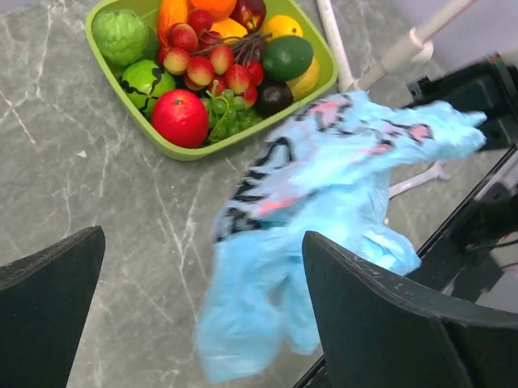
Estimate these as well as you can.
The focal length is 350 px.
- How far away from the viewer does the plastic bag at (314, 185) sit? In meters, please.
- about 0.179 m
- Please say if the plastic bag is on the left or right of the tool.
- right
